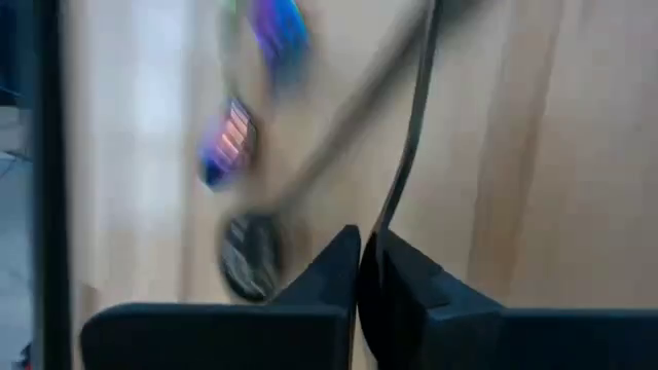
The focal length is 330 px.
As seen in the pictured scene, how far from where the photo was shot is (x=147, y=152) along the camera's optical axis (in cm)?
22.0

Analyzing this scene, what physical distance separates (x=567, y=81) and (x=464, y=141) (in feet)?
0.12

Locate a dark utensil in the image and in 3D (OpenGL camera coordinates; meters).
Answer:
(252,252), at (-0.041, -0.033, -0.170)

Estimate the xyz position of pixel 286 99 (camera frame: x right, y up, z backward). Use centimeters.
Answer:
(-2.2, 4.2, -15.9)

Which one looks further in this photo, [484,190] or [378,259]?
[484,190]

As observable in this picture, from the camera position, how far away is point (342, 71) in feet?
0.47

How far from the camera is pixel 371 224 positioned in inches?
5.59

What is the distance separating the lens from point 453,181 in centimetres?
12.4

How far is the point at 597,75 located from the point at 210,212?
0.18 meters

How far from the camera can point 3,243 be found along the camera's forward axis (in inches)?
89.36

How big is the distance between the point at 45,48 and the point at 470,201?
1.082 feet

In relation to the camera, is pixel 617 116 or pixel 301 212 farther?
pixel 301 212

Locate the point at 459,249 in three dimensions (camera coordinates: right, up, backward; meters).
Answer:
(0.048, -0.023, -0.125)

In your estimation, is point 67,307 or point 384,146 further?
point 67,307

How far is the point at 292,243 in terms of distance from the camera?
0.535 feet

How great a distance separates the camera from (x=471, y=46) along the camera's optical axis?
0.12m

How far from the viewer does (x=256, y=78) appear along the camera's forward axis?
0.551 feet

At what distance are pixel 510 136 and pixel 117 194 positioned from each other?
25.4 centimetres
